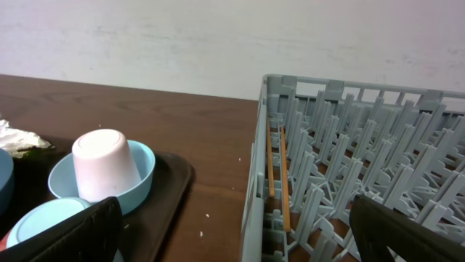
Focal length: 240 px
side-to-side offset of the white cup at pixel (105,168) from fingertips
Answer in centimetres. Roughly is fine.
left 13

Give the along-axis distance from the fingertip plane to the white cup at pixel (105,168). Answer in centimetres. Roughly is fine. Leave out the unit.
14

